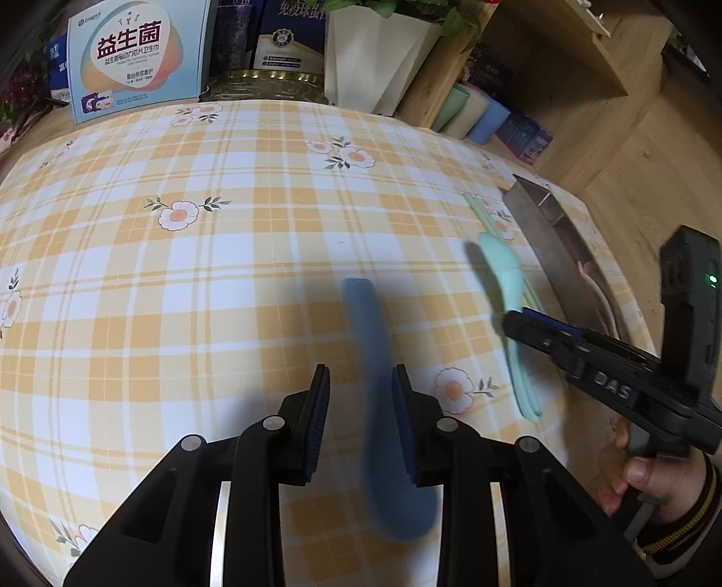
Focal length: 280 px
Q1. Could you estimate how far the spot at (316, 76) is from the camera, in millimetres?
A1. Its depth is about 425 mm.

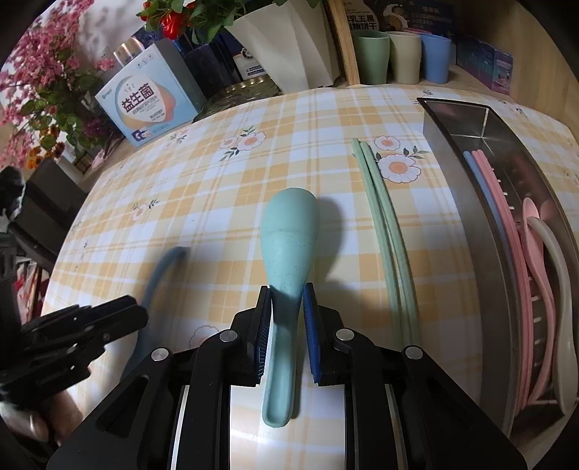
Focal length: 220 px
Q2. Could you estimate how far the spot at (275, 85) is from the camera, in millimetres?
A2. Its depth is about 415 mm.

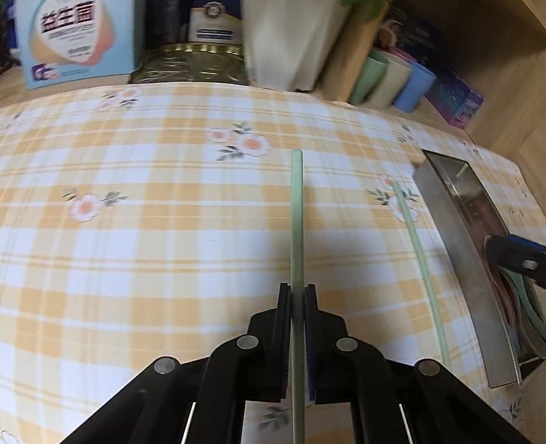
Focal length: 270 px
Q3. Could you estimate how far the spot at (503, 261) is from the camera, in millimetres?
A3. Its depth is about 119 mm.

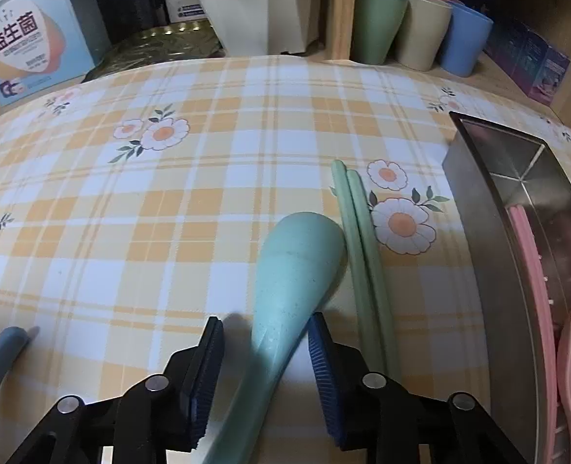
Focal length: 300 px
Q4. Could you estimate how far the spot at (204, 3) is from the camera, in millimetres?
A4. Its depth is about 256 mm.

